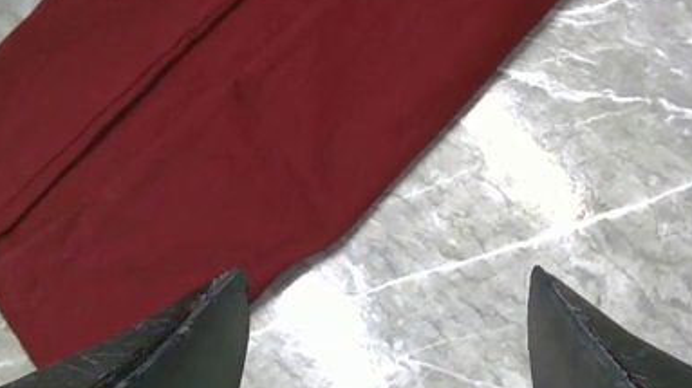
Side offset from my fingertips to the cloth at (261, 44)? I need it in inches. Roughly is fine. 3 in left
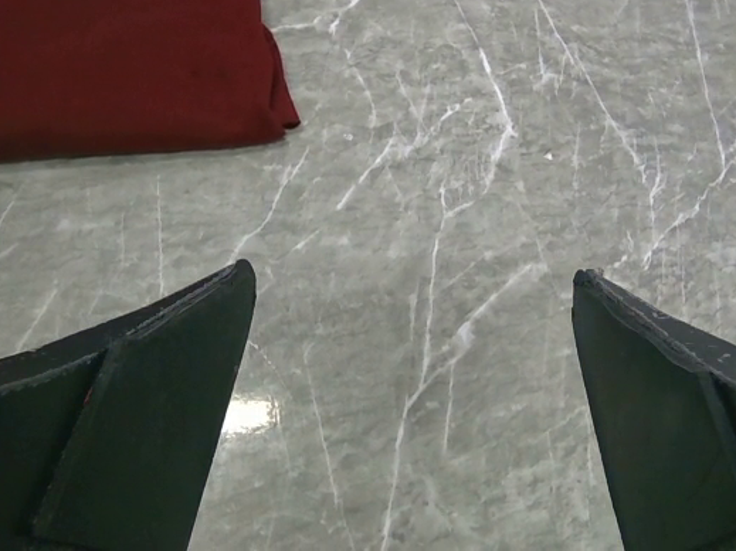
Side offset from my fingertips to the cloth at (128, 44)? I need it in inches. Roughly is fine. 9 in left
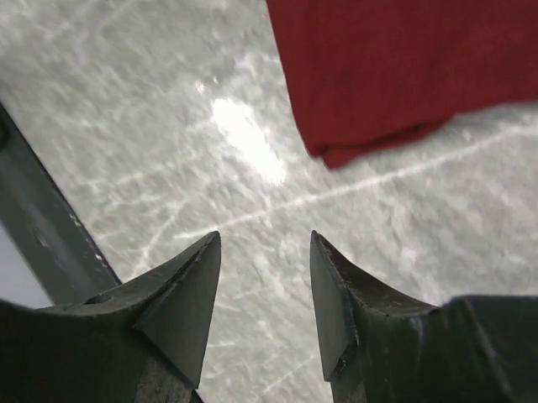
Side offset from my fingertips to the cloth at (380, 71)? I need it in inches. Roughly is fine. 3 in right
